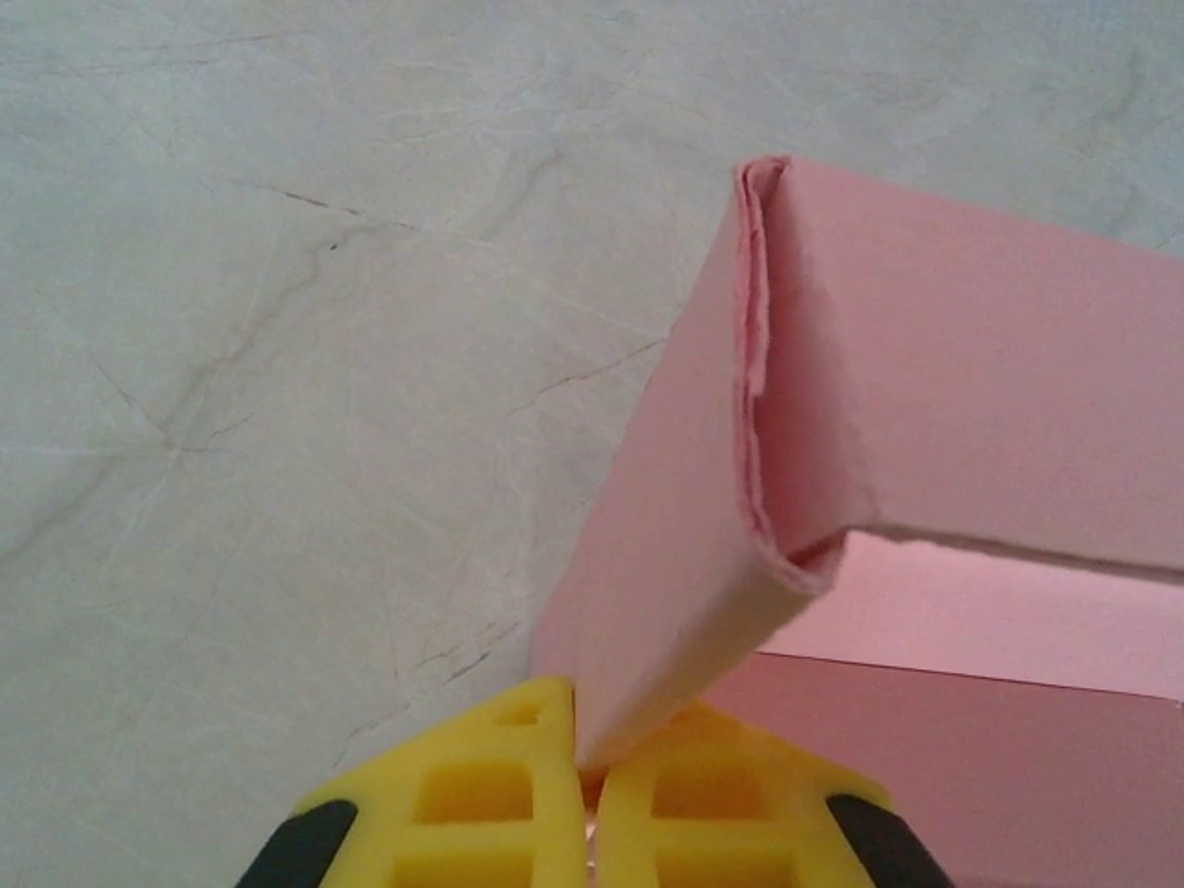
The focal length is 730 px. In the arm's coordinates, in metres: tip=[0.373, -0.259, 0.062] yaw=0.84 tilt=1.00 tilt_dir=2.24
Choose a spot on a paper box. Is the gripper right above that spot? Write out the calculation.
Paper box: at (927, 370)
Going straight down, the gripper lands at: (587, 721)
Offset right in the picture ≈ 0.007 m
Offset up in the picture ≈ 0.012 m
Picture right, in the arm's axes = (cos(yaw), sin(yaw)) = (cos(0.84), sin(0.84)) = (0.667, 0.745)
Picture up, in the arm's axes = (-sin(yaw), cos(yaw)) = (-0.745, 0.667)
Move = offset right · picture right + offset up · picture up = 0.007 · (0.667, 0.745) + 0.012 · (-0.745, 0.667) = (-0.004, 0.013) m
Target = tip + move = (0.373, -0.259) + (-0.004, 0.013) = (0.369, -0.246) m
Length of the move = √((-0.004)² + 0.013²) = 0.014 m
Lined up (within 0.02 m)? 0.014 < 0.02, so yes
